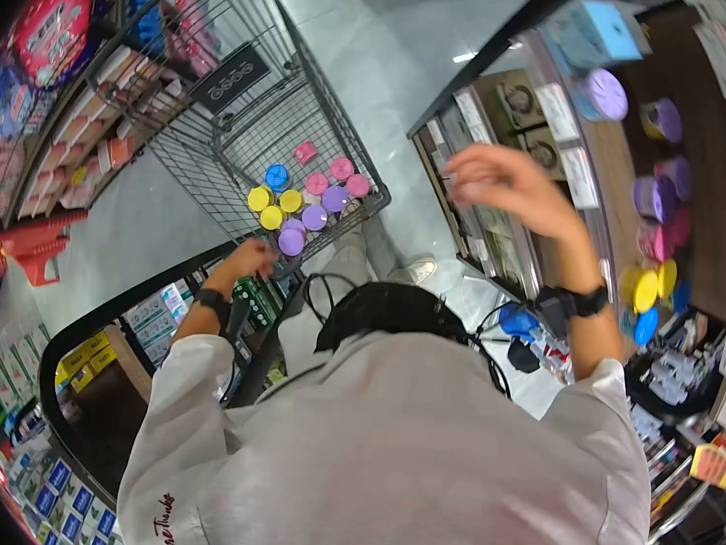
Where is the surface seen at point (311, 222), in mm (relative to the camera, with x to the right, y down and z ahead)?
(-156, -150, 885)

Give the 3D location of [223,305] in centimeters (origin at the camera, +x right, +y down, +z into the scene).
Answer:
(-23.2, 5.4, 45.5)

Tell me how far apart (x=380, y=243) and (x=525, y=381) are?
4.309ft

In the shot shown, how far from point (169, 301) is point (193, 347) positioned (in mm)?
338

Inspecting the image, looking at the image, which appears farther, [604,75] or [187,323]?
[187,323]

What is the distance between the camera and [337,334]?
41.9 centimetres

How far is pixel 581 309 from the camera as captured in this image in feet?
0.928

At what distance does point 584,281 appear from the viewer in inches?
10.51

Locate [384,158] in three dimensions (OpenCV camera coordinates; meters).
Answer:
(0.091, -0.522, 1.309)

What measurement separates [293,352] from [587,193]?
0.525 m

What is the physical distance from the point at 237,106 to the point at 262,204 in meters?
0.358

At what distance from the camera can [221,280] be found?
0.475 meters

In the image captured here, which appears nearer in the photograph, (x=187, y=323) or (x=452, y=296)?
(x=187, y=323)

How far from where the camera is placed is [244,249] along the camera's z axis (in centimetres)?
56.0

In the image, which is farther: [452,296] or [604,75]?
[452,296]

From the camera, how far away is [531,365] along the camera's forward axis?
3.268ft

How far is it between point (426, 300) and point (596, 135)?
375 millimetres

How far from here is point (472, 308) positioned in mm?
1478

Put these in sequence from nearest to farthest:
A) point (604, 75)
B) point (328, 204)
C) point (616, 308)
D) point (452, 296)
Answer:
point (604, 75), point (616, 308), point (328, 204), point (452, 296)

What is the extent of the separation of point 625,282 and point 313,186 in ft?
2.646

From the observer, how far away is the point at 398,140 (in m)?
1.285

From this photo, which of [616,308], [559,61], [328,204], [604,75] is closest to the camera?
[604,75]

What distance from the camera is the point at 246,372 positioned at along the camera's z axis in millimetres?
701
